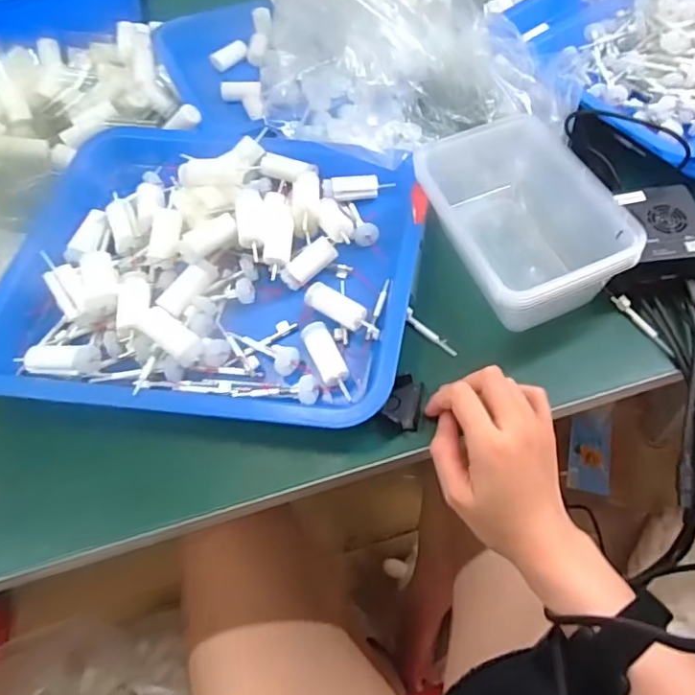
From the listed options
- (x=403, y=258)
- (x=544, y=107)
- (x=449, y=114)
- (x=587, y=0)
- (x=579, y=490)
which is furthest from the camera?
(x=579, y=490)

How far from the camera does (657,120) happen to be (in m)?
0.427

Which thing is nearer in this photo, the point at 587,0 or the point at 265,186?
the point at 265,186

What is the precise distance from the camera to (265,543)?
2.048 feet

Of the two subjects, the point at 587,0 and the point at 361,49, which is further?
the point at 587,0

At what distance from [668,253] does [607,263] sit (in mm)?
55

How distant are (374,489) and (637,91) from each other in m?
0.806

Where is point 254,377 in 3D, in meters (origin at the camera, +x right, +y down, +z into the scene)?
(-0.065, 0.018, 0.425)

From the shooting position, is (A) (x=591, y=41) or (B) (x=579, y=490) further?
(B) (x=579, y=490)

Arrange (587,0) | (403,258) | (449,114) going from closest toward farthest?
(403,258)
(449,114)
(587,0)

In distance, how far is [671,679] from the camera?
28.2 centimetres

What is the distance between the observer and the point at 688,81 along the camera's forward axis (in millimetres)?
419

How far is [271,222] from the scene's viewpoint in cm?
45.1

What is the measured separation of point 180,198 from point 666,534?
0.928 metres

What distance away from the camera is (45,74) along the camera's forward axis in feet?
1.890

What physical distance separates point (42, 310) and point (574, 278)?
430 millimetres

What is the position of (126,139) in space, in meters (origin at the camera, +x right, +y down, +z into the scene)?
(-0.201, -0.198, 0.519)

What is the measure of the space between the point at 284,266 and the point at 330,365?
0.315 feet

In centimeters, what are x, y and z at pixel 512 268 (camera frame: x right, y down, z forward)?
(13.7, -6.6, 42.1)

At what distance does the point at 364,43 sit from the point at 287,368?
1.061 feet

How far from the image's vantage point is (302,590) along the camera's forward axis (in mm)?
635

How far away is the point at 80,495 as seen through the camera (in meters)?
0.436

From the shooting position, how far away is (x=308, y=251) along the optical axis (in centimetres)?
44.8
